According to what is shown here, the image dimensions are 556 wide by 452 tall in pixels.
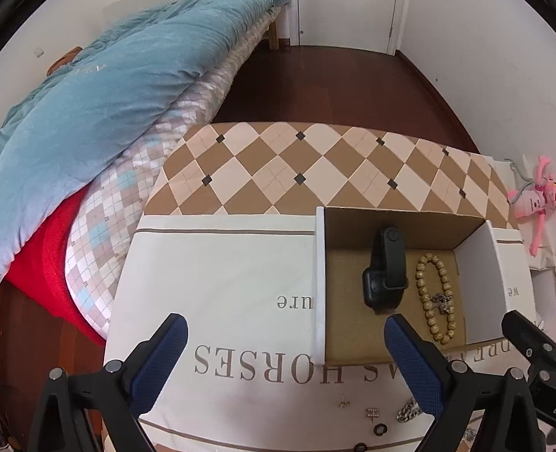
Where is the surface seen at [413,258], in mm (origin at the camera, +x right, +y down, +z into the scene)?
(147, 33, 229)

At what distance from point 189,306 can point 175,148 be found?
0.251m

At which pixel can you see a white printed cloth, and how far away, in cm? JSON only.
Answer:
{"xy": [224, 285], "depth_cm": 23.3}

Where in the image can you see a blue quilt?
[87,98]

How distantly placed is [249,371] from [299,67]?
1.713m

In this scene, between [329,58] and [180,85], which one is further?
[329,58]

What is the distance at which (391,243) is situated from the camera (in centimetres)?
18.4

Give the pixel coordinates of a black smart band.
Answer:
[388, 273]

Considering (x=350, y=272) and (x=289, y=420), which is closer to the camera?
(x=289, y=420)

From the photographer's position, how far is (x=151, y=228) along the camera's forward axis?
27.5cm

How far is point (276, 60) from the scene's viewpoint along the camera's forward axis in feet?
4.837

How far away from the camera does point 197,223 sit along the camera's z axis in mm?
272

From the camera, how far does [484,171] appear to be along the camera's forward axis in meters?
0.292

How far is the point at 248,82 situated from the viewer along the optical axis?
1.293m

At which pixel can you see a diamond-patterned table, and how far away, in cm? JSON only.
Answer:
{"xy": [322, 168], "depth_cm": 30.0}

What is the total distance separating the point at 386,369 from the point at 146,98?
0.472 meters

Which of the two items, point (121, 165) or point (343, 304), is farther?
point (121, 165)

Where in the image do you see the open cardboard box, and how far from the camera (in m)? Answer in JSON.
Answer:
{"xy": [474, 289], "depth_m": 0.182}

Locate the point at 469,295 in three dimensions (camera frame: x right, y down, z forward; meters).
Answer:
(0.206, 0.070, 0.187)

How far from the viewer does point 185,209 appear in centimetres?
28.3

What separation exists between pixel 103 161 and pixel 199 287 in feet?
0.789

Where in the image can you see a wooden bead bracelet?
(437, 297)

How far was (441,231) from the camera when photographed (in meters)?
0.199
